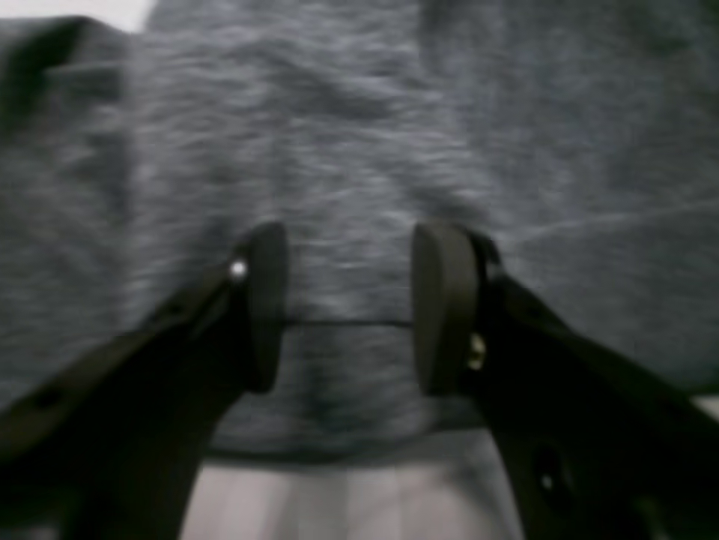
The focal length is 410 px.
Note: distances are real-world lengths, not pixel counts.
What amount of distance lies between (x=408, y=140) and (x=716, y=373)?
141 millimetres

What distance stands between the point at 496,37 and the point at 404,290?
0.109m

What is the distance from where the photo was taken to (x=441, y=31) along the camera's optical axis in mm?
165

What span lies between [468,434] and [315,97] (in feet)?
0.458

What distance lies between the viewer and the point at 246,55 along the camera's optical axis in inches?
6.47

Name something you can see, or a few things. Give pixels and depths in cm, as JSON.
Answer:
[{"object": "cloth", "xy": [347, 135], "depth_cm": 15.9}]

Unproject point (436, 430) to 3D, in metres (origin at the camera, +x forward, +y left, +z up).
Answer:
(0.144, -0.027, -0.057)

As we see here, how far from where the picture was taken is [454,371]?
91 mm

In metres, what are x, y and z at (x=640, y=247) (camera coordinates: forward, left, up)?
(0.156, -0.108, 0.009)

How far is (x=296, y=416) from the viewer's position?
0.143m

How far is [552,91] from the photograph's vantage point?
156 mm

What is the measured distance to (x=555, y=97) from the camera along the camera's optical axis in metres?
0.156

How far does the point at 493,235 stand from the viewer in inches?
6.17

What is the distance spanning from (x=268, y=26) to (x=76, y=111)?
0.085m

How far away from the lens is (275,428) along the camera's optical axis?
144 millimetres
